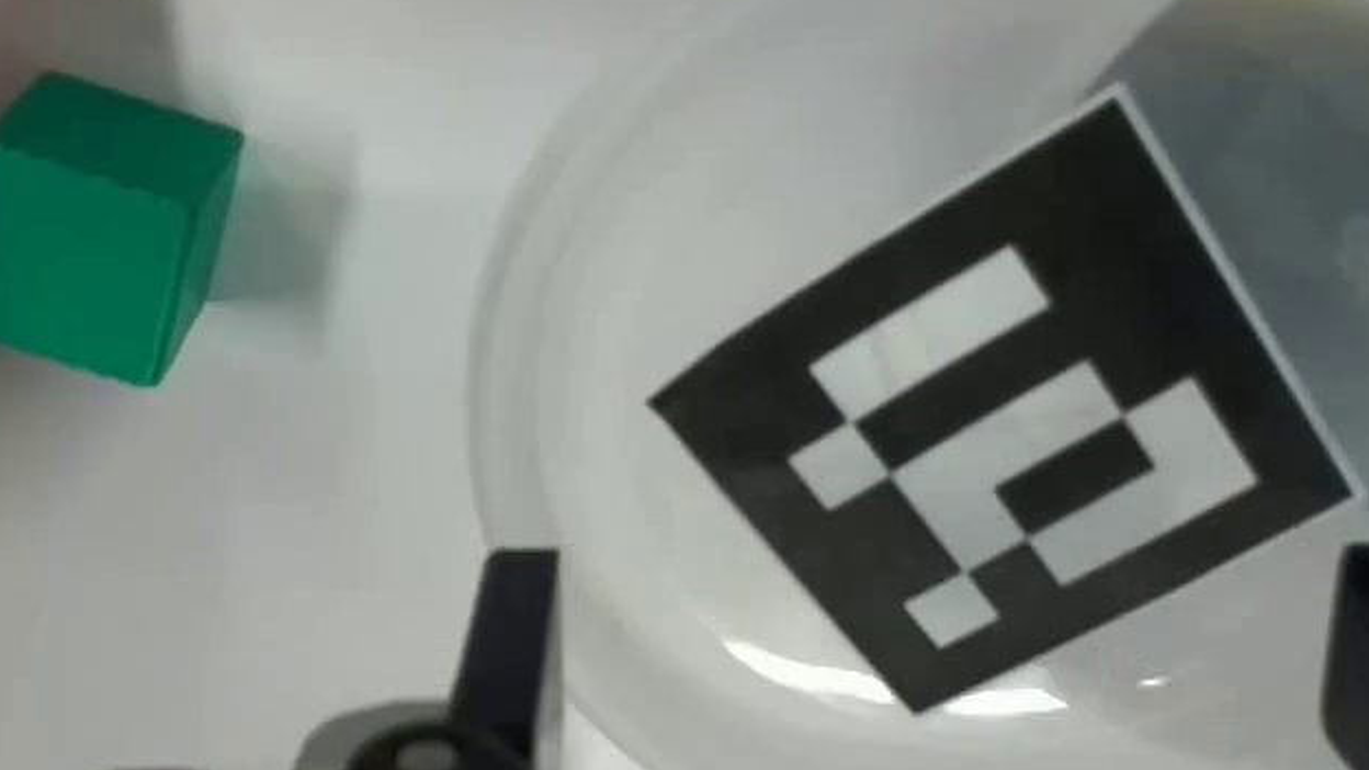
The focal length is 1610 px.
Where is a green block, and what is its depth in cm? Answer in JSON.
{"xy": [104, 172], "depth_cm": 21.1}
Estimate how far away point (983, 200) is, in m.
0.167
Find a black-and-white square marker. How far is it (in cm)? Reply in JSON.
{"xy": [1001, 428], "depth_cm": 17.9}
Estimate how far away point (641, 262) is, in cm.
17.4
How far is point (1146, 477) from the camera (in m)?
0.181
